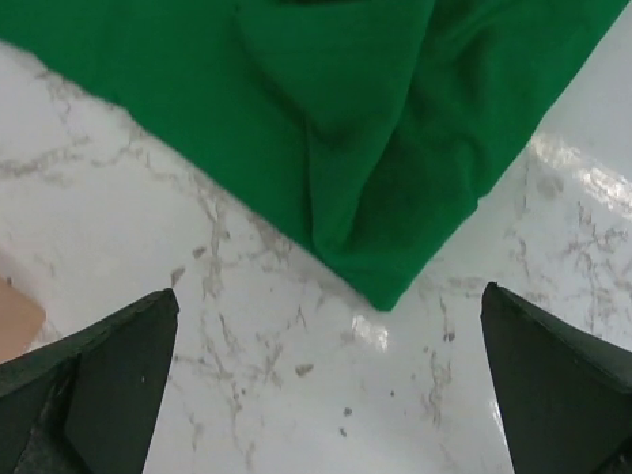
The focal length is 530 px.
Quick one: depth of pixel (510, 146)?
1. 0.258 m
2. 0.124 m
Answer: 1
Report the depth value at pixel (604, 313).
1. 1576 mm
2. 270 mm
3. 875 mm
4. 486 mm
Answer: 2
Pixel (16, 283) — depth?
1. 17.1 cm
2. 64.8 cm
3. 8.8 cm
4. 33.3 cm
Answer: 4
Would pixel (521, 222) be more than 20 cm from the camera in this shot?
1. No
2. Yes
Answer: 2
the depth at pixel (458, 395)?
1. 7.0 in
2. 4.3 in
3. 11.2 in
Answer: 3
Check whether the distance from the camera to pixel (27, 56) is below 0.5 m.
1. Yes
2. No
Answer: 1
